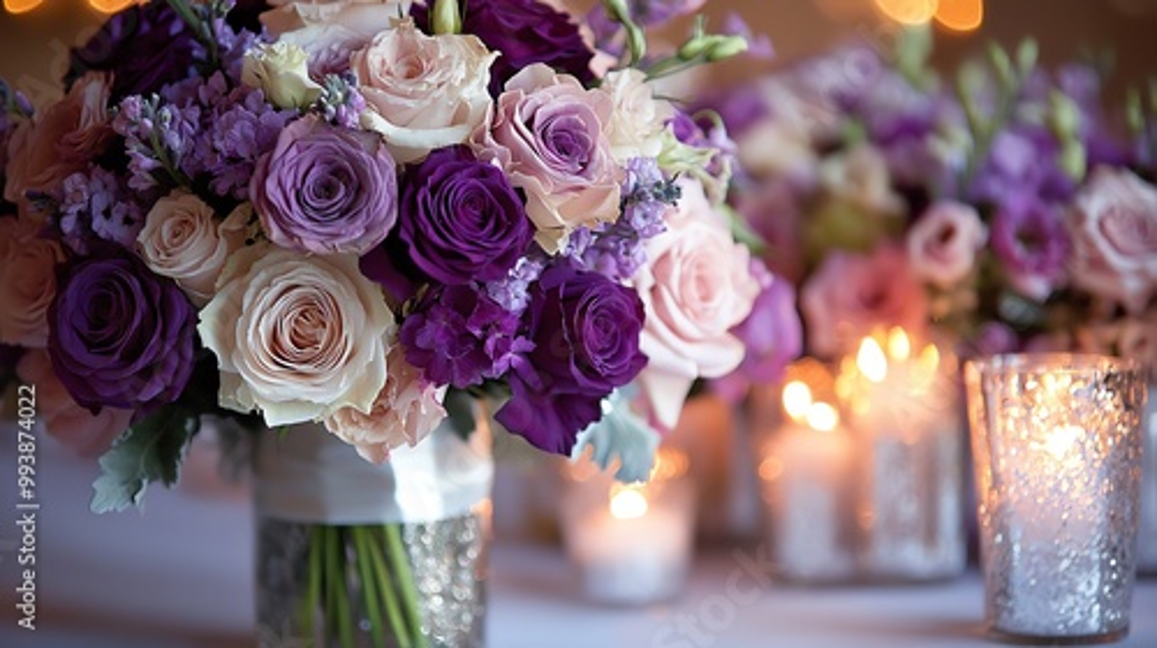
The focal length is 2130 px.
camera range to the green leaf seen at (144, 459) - 715 mm
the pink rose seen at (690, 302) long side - 86 mm
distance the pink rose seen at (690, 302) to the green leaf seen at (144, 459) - 195 mm
